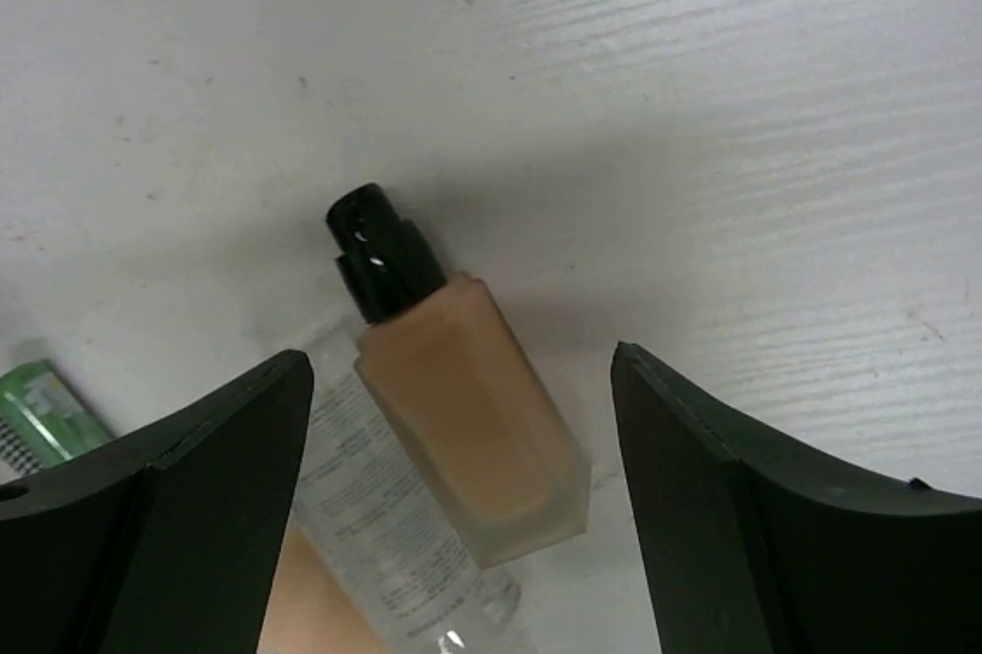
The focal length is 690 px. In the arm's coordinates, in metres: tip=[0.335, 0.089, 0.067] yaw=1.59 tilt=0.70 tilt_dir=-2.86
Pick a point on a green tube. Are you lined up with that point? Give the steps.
Green tube: pixel (32, 398)
Spot straight below the gripper: (474, 343)
Gap right in the picture ≈ -0.145 m
Gap up in the picture ≈ -0.030 m
Picture right, in the arm's axes = (cos(yaw), sin(yaw)) = (cos(1.59), sin(1.59)) = (-0.019, 1.000)
Picture up, in the arm's axes = (-sin(yaw), cos(yaw)) = (-1.000, -0.019)
Move = gap right × picture right + gap up × picture up = -0.145 × (-0.019, 1.000) + (-0.030) × (-1.000, -0.019) = (0.033, -0.144) m
Target = tip + move = (0.335, 0.089) + (0.033, -0.144) = (0.368, -0.055) m
Distance to move = √(0.033² + (-0.144)²) = 0.148 m
Lined up (within 0.02 m)? 0.148 ≥ 0.02, so no
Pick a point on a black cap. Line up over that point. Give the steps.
Black cap: pixel (389, 268)
Spot straight below the gripper: (474, 343)
Gap right in the picture ≈ -0.022 m
Gap up in the picture ≈ 0.017 m
Picture right, in the arm's axes = (cos(yaw), sin(yaw)) = (cos(1.59), sin(1.59)) = (-0.019, 1.000)
Picture up, in the arm's axes = (-sin(yaw), cos(yaw)) = (-1.000, -0.019)
Move = gap right × picture right + gap up × picture up = -0.022 × (-0.019, 1.000) + 0.017 × (-1.000, -0.019) = (-0.017, -0.022) m
Target = tip + move = (0.335, 0.089) + (-0.017, -0.022) = (0.318, 0.067) m
Distance to move = √((-0.017)² + (-0.022)²) = 0.028 m
Lined up already (within 0.02 m)? 0.028 ≥ 0.02, so no
